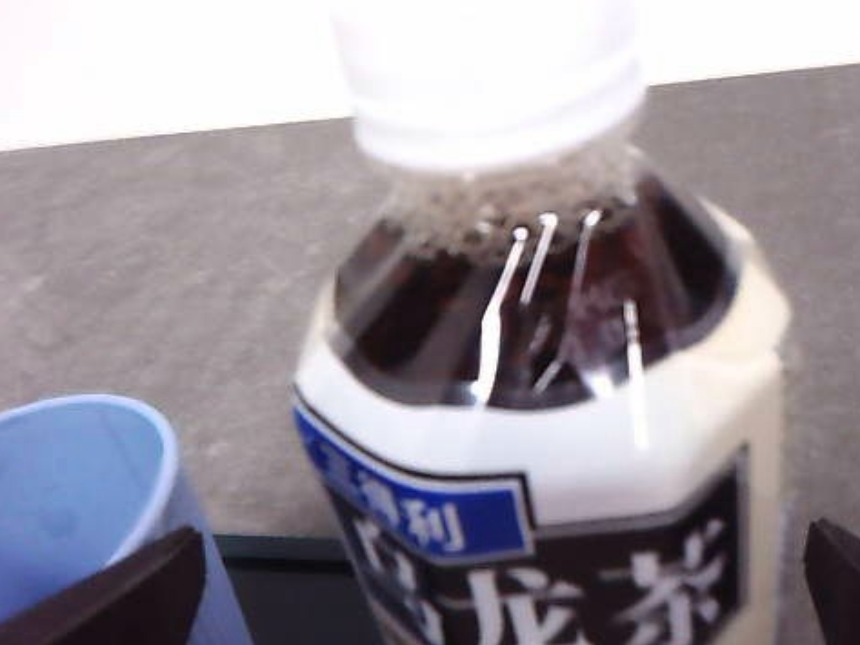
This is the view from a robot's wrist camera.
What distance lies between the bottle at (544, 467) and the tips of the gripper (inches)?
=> 1.9
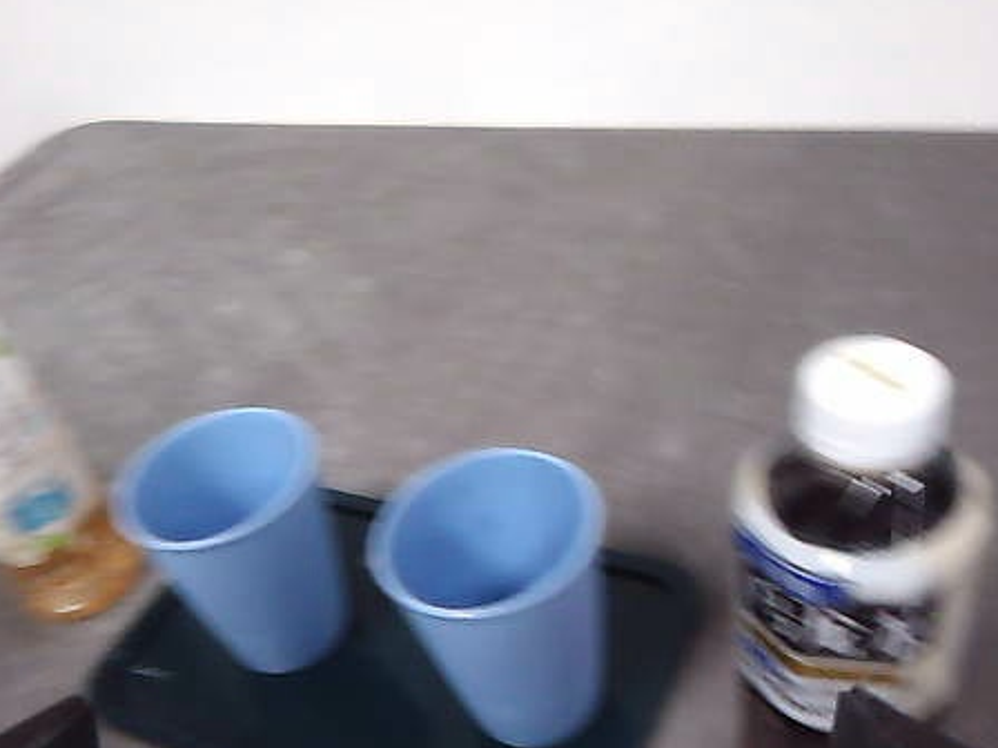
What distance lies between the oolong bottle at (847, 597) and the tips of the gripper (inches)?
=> 6.4
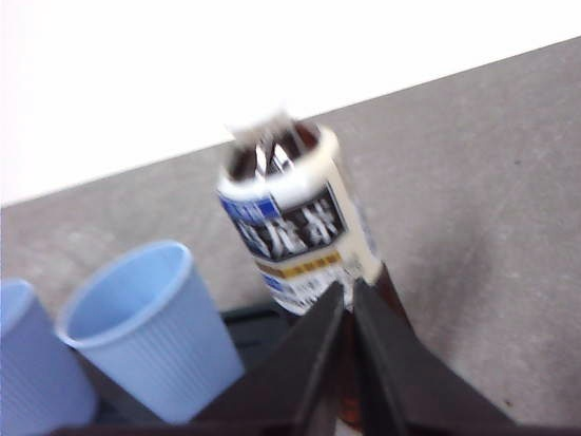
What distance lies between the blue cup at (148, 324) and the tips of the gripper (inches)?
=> 7.1
